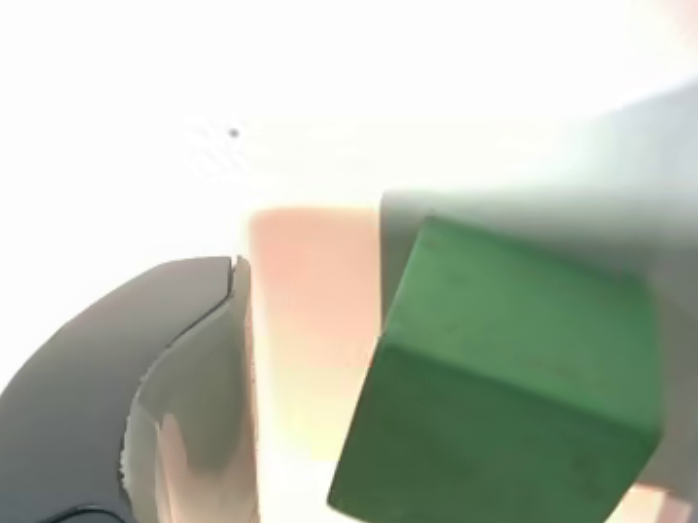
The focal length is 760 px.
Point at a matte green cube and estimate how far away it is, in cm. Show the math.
Location: (510, 415)
Endpoints: (373, 358), (651, 453)
Size in the image = sqrt((651 - 373)^2 + (453 - 358)^2) = 294 px
Actual size: about 3.9 cm
Depth = focal length * actual size / size in the image = 760 * 3.9 / 294 = 10.1 cm
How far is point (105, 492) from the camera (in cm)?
7.6
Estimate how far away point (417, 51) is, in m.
0.116
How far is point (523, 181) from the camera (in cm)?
12.1
